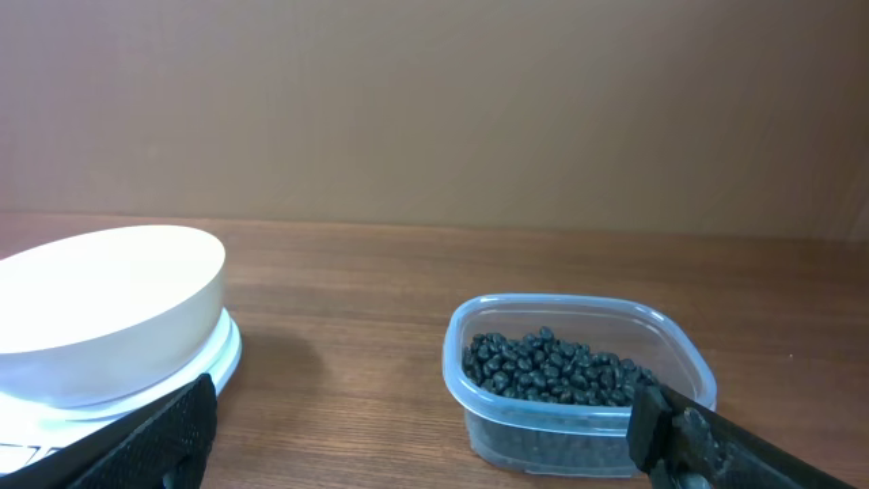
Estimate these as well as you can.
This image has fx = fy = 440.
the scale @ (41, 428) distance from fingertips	32.4 cm.
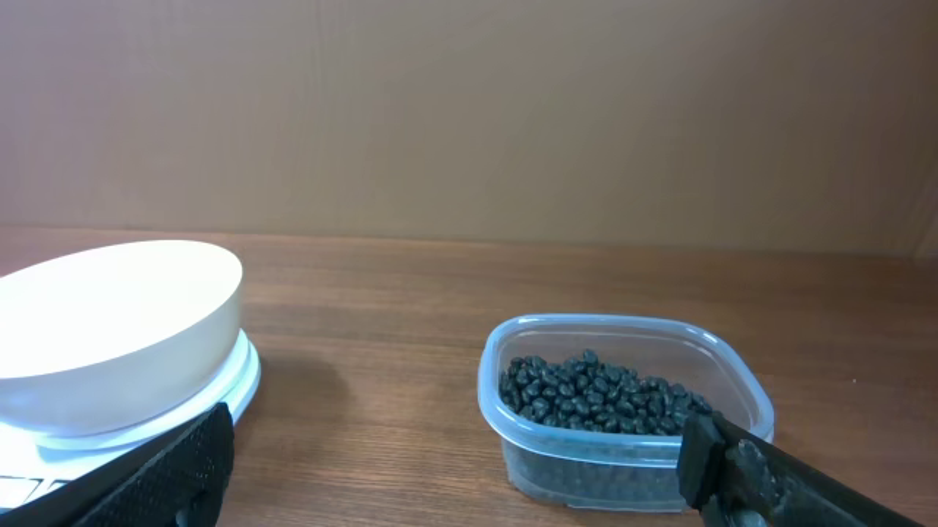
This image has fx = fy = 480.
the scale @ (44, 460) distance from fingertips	32.4 cm.
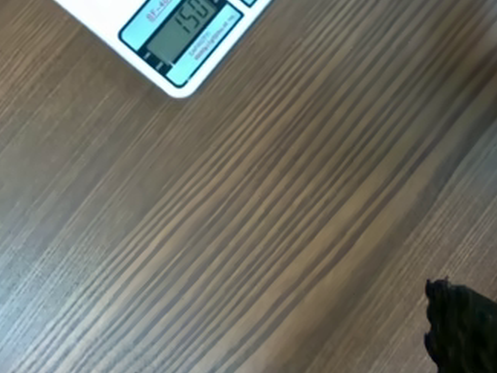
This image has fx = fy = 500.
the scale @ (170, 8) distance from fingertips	25.8 cm.
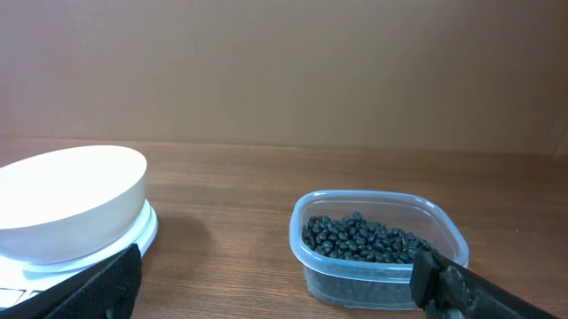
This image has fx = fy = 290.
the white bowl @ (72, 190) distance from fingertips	37.9 cm.
